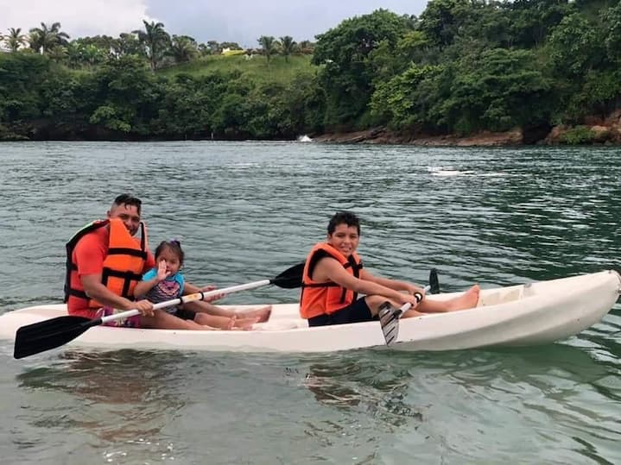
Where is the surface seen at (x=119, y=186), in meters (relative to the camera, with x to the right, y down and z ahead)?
(-5.83, -1.40, 19.78)

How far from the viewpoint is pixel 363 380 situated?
4984mm

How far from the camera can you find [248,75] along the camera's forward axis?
7938cm

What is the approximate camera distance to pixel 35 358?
561 cm

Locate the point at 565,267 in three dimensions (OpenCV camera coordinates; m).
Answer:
(3.36, 0.47, 8.54)

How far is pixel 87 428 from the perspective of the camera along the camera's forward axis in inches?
165

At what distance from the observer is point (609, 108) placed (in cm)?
4044

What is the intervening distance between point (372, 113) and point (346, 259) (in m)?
48.6

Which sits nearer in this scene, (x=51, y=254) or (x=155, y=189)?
(x=51, y=254)

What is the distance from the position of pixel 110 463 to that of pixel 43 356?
2282 millimetres

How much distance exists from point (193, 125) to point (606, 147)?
46623 millimetres

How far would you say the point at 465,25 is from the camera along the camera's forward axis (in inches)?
2121

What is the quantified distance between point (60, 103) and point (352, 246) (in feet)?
228

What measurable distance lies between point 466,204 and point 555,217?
8.78 feet

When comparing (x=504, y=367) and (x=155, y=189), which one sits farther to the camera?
(x=155, y=189)

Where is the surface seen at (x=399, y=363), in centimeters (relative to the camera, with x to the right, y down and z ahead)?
(73, 108, 532)

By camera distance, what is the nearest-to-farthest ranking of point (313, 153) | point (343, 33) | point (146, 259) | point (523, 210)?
point (146, 259), point (523, 210), point (313, 153), point (343, 33)

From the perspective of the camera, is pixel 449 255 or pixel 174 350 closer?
pixel 174 350

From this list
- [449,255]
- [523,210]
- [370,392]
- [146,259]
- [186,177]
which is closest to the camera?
[370,392]

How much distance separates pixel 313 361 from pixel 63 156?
3328 centimetres

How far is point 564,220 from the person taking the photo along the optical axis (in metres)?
12.4

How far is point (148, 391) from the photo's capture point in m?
4.82

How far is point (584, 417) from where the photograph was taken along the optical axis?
4.22 metres
